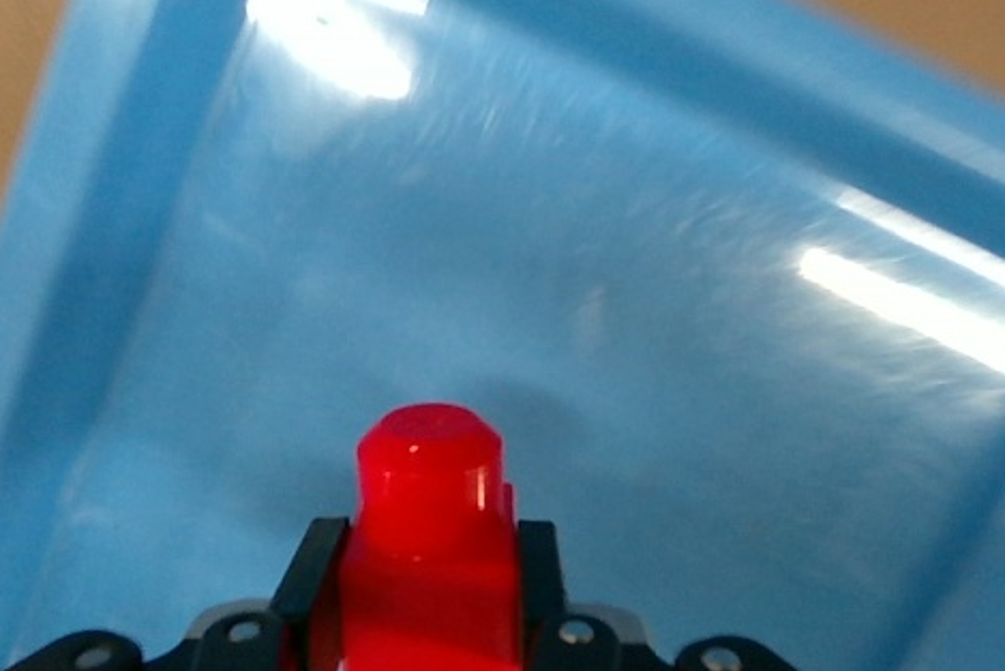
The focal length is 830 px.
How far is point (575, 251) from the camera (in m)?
0.189
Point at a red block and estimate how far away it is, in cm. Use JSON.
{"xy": [429, 562], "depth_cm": 13.6}
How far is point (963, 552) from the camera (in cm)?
20.8
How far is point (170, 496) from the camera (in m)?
0.199
